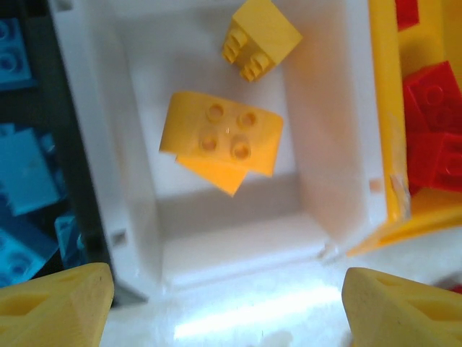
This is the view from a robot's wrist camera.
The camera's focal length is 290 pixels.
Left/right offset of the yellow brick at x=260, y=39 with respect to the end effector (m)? right 0.016 metres
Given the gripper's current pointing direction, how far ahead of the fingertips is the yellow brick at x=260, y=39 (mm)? approximately 85 millimetres
